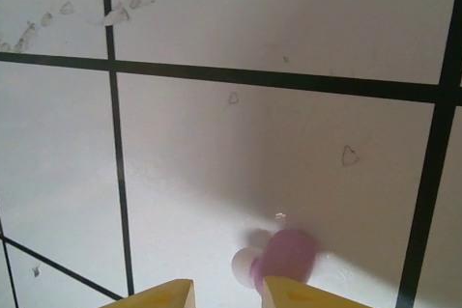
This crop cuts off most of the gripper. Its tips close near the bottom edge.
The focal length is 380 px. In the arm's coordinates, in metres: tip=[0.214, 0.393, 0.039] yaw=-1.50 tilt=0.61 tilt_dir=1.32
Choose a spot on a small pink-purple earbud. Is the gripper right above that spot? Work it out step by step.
Small pink-purple earbud: pixel (286, 254)
Spot straight below the gripper: (262, 264)
Offset right in the image: about 0.006 m
Offset up in the image: about 0.005 m
Image right, in the arm's axes = (cos(yaw), sin(yaw)) = (cos(-1.50), sin(-1.50)) = (0.071, -0.997)
Image up, in the arm's axes = (-sin(yaw), cos(yaw)) = (0.997, 0.071)
Move = offset right * image right + offset up * image up = 0.006 * (0.071, -0.997) + 0.005 * (0.997, 0.071) = (0.005, -0.006) m
New position = tip + move = (0.214, 0.393) + (0.005, -0.006) = (0.219, 0.387) m
Length of the move = sqrt(0.005^2 + (-0.006)^2) = 0.008 m
Lined up (within 0.02 m)? 0.008 < 0.02, so yes
